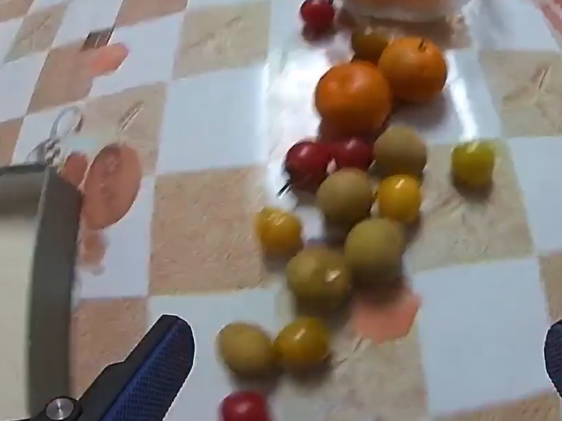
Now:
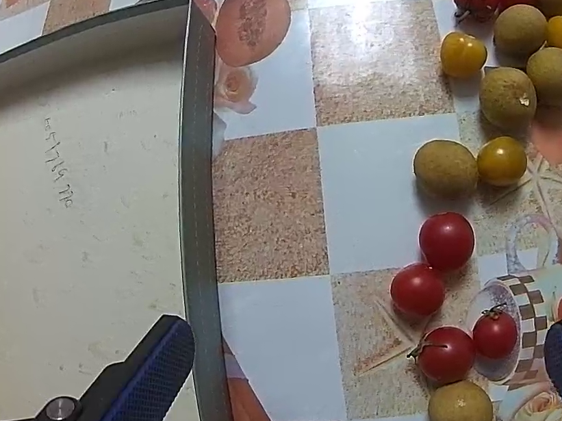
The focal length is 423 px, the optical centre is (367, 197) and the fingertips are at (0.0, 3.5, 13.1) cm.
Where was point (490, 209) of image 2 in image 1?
[299, 388]
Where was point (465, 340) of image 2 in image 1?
out of view
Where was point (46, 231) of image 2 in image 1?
out of view
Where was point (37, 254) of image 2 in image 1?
out of view
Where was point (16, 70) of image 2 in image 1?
out of view
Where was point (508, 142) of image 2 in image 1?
[310, 326]
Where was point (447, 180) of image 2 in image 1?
[243, 363]
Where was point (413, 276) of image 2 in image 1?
out of view
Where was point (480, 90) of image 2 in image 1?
[287, 270]
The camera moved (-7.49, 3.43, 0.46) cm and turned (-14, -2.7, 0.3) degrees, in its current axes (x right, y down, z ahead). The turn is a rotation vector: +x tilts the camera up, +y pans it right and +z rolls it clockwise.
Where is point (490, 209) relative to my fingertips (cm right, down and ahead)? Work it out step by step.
Same point in image 1: (299, 388)
Lens distortion: significant, but it mostly cancels in the depth
Corrected for the turn = (299, 388) rotated by (14, 2.7, -0.3) degrees = (324, 273)
Disparity in x = 324 − 490 = -166 px
Pixels from centre = 324 − 367 = -43 px
Depth = (focal length × move right − pixels from centre × move ahead) ÷ disparity = (423 × (-7.49) − (-43) × 0.46) ÷ (-166) = (-3168.27 − (-19.78)) ÷ (-166) = -3148.49 ÷ (-166) = 19.0 cm
Right of the camera ≈ 5.7 cm
Down from the camera ≈ 0.5 cm
Offset = (right, down, depth) − fingertips = (5.7, 0.5, 19.0) − (0.0, 3.5, 13.1) = (5.7, -3.0, 5.9) cm
Between the fingers? no
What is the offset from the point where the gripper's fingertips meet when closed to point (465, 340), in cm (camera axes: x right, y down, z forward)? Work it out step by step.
Same point in image 1: out of view, so can't triangulate
Depth by eye ≈ 15.6 cm
Right of the camera ≈ 3.8 cm
Down from the camera ≈ 5.6 cm
Offset = (right, down, depth) − fingertips = (3.8, 5.6, 15.6) − (0.0, 3.5, 13.1) = (3.8, 2.1, 2.5) cm
Between the fingers? no
